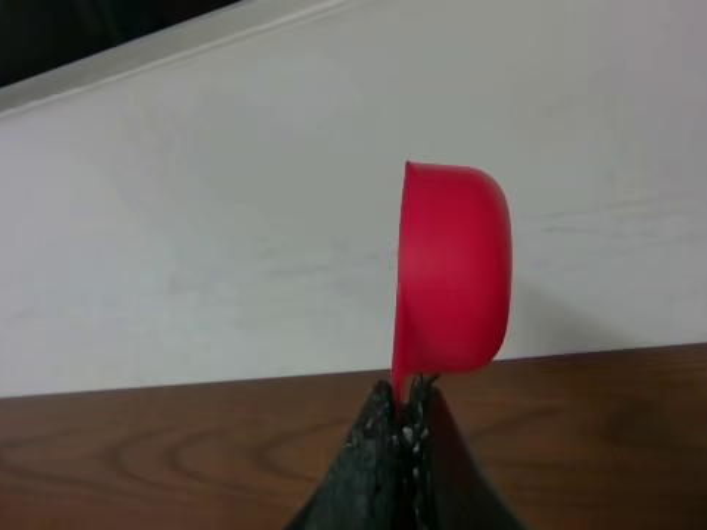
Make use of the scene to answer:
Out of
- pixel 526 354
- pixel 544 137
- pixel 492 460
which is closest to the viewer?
pixel 544 137

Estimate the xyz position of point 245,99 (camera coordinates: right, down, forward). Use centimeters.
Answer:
(-8.9, -13.8, 40.4)

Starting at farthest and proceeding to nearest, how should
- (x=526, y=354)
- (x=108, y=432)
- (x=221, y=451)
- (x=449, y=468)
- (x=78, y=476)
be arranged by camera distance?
(x=108, y=432)
(x=78, y=476)
(x=221, y=451)
(x=526, y=354)
(x=449, y=468)

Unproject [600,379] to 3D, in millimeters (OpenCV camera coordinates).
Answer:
(226, 105, 419)

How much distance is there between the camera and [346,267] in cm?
46.8

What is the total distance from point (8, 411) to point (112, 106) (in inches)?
21.00

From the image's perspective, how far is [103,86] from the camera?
431 mm

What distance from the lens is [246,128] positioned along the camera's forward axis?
0.418m

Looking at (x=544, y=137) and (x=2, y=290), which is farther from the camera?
(x=2, y=290)

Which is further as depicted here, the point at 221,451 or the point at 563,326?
the point at 221,451

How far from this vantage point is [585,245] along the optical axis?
15.54 inches

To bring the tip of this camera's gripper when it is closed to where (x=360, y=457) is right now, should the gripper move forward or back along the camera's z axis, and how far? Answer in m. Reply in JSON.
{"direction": "back", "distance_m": 0.021}

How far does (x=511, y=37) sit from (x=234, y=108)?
22.9 cm

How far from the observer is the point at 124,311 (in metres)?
0.581

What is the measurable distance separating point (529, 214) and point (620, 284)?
10.8cm

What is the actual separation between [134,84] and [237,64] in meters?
0.100

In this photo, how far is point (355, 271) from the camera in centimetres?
46.9

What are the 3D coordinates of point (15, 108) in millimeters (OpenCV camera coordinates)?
(-315, -147, 472)

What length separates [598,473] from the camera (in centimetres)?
34.8

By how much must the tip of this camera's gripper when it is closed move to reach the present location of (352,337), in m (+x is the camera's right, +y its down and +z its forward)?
(-0.008, 0.043, 0.419)

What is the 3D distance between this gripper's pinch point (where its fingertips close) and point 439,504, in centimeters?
3.7

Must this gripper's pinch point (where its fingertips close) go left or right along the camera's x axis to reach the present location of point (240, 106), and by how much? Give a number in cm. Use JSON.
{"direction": "left", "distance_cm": 10.2}

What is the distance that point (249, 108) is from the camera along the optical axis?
1.338 feet

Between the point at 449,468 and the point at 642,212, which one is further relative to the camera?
the point at 642,212

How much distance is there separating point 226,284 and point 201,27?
24.6 cm

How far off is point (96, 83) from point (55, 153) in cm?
9.7

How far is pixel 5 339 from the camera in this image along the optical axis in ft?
2.205
